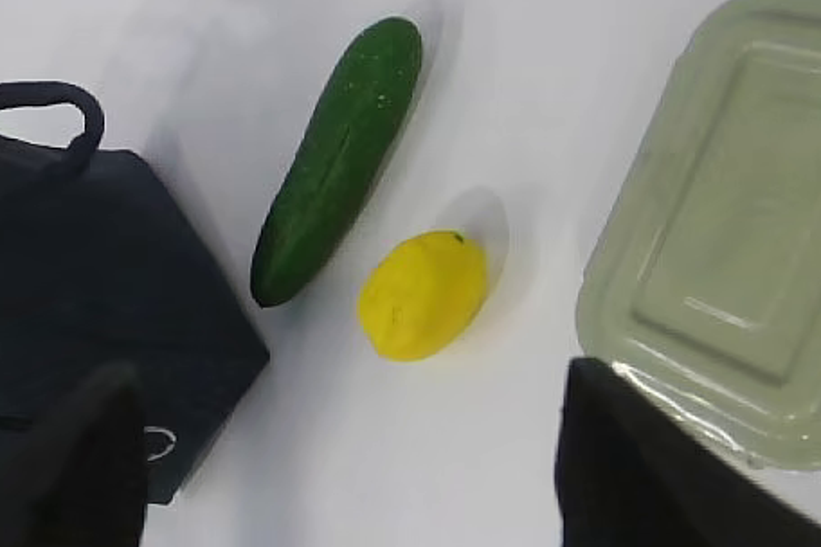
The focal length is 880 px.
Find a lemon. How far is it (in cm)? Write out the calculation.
Position in the image: (424, 295)
Endpoints: (373, 345), (477, 242)
Apparent size = √((477 - 373)² + (345 - 242)²) = 146 px
Real size ≈ 6.5 cm
Depth = focal length · real size / apparent size = 880 · 6.5 / 146 = 39.2 cm
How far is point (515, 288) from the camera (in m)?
0.395
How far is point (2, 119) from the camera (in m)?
0.862
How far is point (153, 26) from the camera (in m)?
0.688
